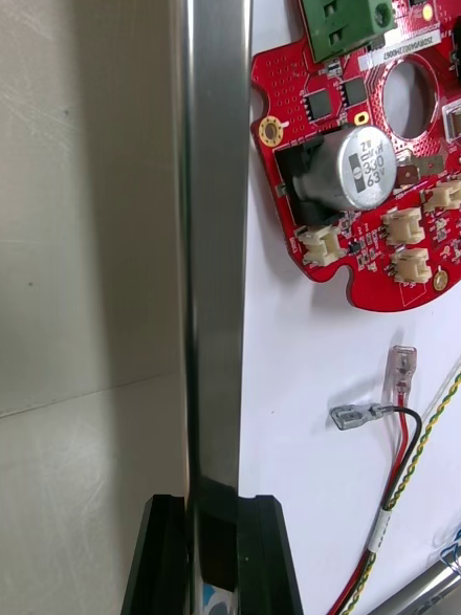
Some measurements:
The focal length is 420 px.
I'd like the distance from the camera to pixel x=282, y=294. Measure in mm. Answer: Close to 125 millimetres.
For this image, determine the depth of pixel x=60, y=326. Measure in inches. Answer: 3.8 inches, roughly.
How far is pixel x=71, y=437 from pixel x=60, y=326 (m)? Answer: About 0.032 metres, straight-line.
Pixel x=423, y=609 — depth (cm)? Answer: 25.0 centimetres or so.
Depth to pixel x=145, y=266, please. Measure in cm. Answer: Close to 10.1 centimetres.
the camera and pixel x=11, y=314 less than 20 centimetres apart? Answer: Yes.
